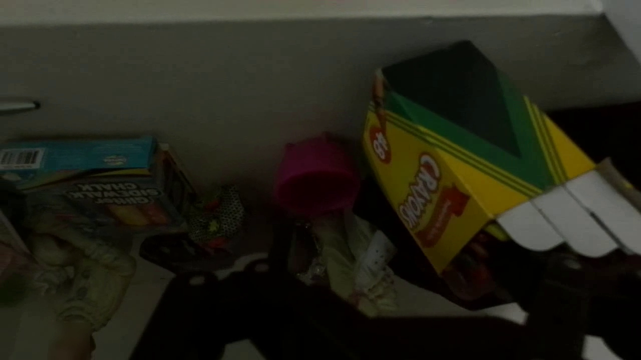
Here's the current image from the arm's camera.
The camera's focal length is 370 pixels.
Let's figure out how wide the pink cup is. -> 55mm
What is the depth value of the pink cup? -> 246mm
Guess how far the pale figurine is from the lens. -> 295mm
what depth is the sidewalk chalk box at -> 218mm
